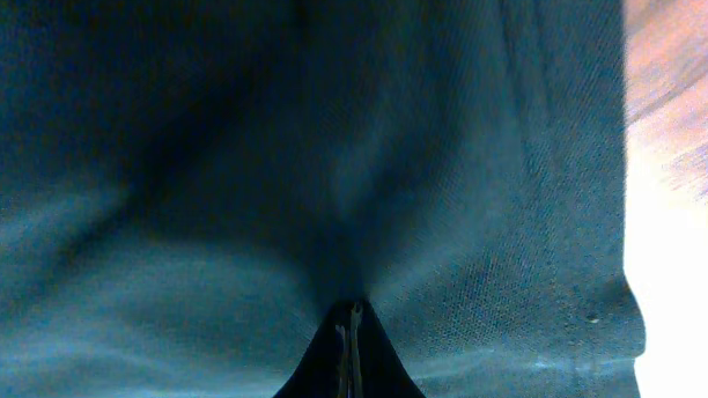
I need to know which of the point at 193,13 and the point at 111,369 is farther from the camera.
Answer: The point at 111,369.
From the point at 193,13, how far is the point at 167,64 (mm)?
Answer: ~11mm.
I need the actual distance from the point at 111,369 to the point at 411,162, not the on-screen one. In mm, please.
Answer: ~116mm.
